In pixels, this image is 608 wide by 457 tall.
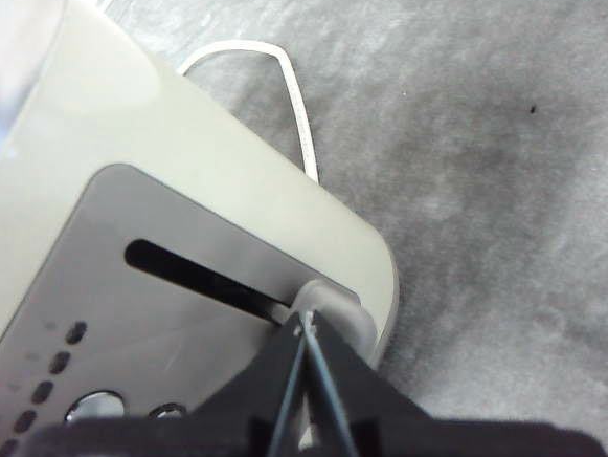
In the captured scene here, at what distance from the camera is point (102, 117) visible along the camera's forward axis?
100 mm

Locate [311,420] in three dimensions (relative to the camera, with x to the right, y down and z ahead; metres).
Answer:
(0.002, 0.049, 0.119)

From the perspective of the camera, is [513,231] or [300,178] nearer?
[300,178]

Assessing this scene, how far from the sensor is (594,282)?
0.170m

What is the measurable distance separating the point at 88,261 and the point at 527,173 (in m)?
0.176

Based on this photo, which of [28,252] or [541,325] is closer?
[28,252]

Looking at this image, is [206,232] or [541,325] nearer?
[206,232]

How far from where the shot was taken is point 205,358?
0.424 ft

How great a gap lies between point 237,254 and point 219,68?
34.2 centimetres

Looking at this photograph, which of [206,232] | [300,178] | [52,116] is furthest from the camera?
[300,178]

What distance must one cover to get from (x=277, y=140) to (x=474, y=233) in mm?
167

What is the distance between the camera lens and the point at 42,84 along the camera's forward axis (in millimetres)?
91

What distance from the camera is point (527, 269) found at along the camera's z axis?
186 mm

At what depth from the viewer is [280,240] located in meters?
0.138

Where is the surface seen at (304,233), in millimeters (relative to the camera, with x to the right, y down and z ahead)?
(0, 1, 149)

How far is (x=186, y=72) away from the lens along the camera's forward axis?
1.529 ft

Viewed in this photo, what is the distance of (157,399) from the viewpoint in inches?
4.89

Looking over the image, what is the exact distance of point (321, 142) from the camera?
0.294m

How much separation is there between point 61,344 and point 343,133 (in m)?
0.213

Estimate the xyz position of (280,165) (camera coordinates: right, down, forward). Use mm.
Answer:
(-7, -20, 151)

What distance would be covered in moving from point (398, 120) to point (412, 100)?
0.52 inches

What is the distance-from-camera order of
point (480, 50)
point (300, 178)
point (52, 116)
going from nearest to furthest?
point (52, 116) → point (300, 178) → point (480, 50)
